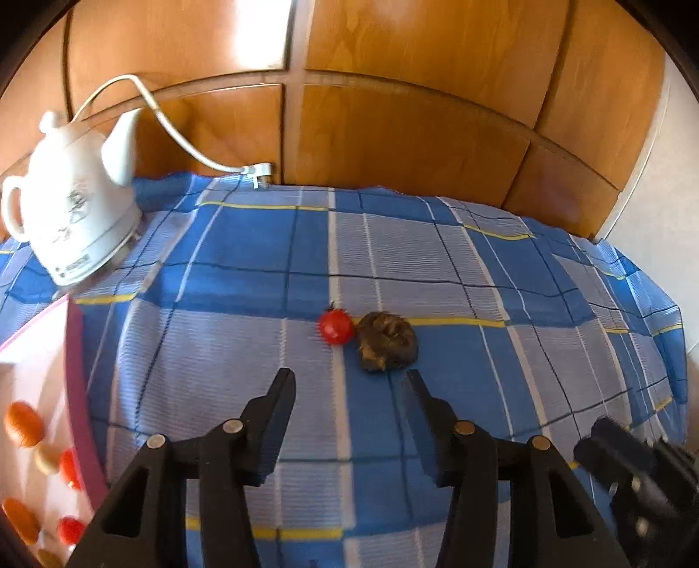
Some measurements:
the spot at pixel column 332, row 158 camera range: 34 centimetres
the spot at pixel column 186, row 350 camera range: 17 centimetres
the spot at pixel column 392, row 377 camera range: 19 centimetres
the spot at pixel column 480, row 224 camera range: 35 centimetres
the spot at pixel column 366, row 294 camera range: 23 centimetres
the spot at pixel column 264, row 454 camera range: 7 centimetres
